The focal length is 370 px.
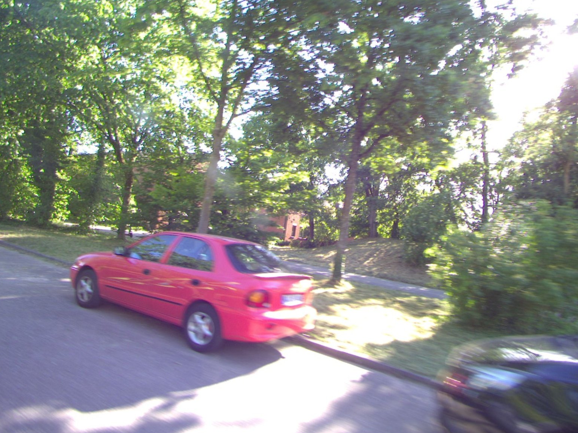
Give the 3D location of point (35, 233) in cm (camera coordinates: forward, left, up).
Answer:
(1510, 1007, -64)

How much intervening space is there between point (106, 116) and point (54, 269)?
642 cm

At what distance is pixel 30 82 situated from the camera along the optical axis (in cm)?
1191

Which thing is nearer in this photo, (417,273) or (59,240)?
(59,240)

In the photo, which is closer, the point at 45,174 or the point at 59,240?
the point at 59,240

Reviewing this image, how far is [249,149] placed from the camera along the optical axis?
13.5 meters

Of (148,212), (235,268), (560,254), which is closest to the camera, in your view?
(235,268)

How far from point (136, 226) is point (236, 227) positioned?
13.2 ft

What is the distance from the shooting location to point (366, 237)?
103 ft

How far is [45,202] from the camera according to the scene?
52.6 ft

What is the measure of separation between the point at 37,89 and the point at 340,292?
11.1 m

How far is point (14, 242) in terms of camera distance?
11.6 metres

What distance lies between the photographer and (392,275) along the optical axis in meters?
17.6

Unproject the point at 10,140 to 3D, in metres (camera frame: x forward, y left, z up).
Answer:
(16.97, 12.33, 3.22)

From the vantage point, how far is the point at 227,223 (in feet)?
40.0

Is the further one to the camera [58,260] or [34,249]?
[34,249]

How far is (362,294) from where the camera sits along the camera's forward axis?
1044 centimetres

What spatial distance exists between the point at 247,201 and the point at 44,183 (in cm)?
954

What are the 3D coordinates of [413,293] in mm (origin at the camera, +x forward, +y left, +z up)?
(13063, -4508, -2679)

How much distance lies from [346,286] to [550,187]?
11.3m

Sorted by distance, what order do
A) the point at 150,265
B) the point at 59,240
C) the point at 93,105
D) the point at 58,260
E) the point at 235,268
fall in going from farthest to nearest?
the point at 93,105 → the point at 59,240 → the point at 58,260 → the point at 150,265 → the point at 235,268

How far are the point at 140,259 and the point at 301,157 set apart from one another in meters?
9.74

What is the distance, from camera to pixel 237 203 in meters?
13.2
